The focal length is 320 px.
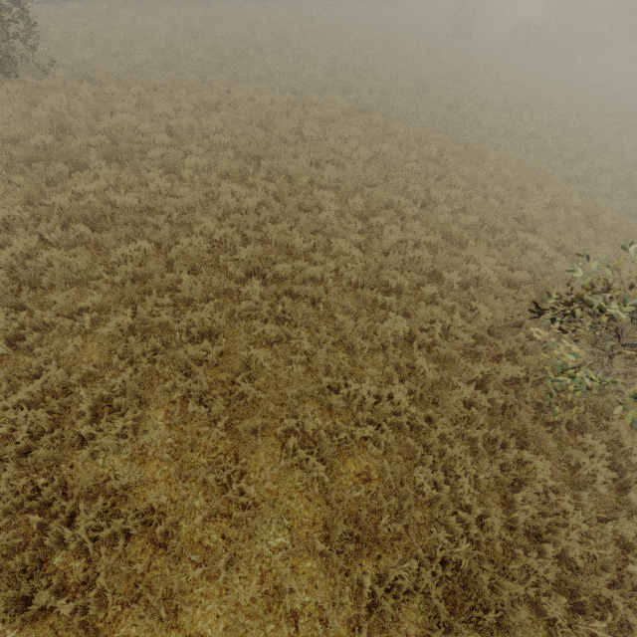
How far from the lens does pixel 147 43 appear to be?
1563cm

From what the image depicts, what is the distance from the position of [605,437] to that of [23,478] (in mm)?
9817

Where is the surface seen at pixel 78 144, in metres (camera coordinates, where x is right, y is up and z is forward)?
(-7.18, 5.19, 9.52)

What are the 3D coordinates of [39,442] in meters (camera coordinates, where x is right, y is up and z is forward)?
(-3.91, -1.74, 4.46)

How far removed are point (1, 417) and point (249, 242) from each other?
5.93 metres

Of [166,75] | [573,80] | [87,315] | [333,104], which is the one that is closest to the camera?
[87,315]

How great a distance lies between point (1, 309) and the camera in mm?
5801

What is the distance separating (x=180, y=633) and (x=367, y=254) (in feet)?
25.7

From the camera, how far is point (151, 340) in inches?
230

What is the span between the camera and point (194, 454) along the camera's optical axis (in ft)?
16.8

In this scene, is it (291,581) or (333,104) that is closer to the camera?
(291,581)

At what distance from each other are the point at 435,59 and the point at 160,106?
2322cm

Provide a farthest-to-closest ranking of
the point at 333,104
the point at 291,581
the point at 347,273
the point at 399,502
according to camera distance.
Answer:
the point at 333,104 → the point at 347,273 → the point at 399,502 → the point at 291,581

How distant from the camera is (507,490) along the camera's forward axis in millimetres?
5582

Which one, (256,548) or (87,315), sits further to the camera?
(87,315)

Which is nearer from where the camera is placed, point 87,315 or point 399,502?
point 399,502

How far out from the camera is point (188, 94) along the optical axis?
45.8ft

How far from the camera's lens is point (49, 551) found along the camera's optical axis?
4125 millimetres

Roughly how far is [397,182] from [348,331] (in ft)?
23.2

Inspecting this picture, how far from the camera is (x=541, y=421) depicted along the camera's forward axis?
652 cm

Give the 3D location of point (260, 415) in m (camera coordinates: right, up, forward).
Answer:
(-1.03, -1.72, 5.63)

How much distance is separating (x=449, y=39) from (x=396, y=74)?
19.2 m

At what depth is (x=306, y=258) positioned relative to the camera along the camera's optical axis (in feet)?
28.0
